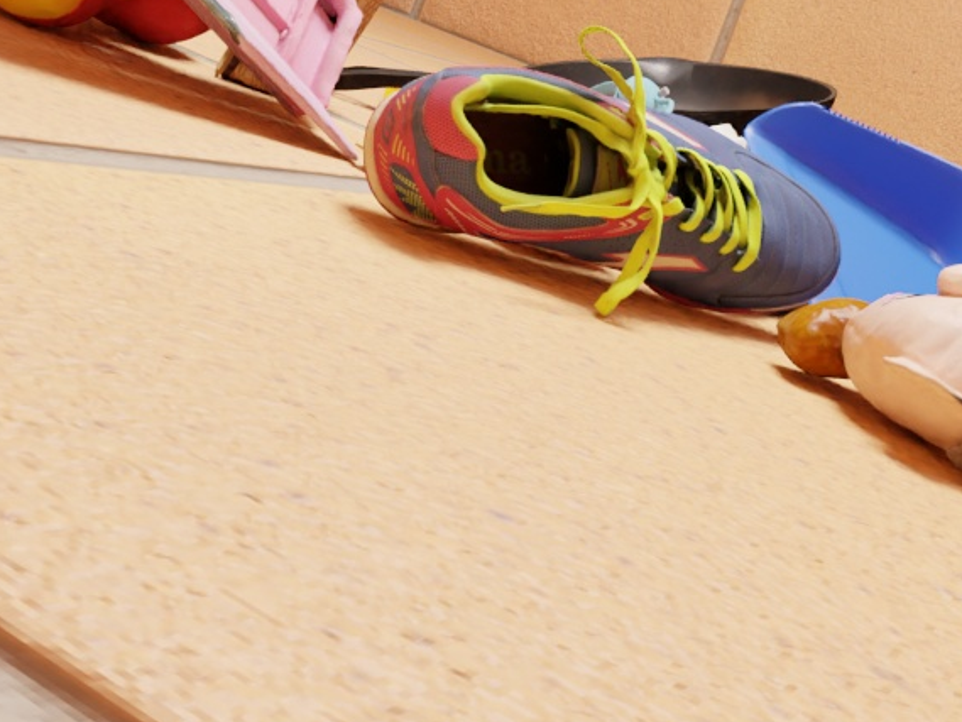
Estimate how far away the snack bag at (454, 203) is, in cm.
76.5
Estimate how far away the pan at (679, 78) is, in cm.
108.1
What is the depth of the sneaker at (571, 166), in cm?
66.5
